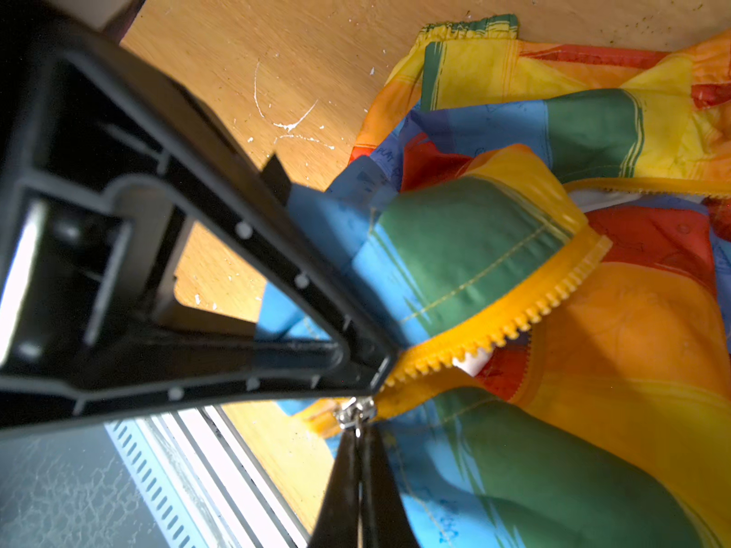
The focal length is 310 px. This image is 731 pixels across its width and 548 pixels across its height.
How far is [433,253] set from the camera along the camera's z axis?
82mm

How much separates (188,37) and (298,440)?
1.563 ft

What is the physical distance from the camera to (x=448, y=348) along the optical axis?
3.23 inches

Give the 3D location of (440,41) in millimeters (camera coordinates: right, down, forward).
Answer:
(62, -180, 253)

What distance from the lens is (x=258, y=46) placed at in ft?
1.16

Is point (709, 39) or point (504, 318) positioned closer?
point (504, 318)

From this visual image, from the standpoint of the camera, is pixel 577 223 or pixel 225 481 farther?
pixel 225 481

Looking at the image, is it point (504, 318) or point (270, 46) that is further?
point (270, 46)

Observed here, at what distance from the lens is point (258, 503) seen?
300mm

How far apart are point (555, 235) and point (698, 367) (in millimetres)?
105

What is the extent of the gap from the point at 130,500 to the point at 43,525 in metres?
0.15

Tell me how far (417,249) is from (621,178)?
8.50 inches

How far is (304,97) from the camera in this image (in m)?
0.33

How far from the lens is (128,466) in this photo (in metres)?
0.35

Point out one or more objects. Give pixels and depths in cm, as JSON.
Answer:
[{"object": "zipper slider", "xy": [353, 412], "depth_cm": 9.0}]

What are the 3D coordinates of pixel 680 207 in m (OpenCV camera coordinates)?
(0.180, -0.036, 0.180)

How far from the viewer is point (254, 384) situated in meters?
0.07

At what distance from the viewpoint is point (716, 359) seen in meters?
0.14
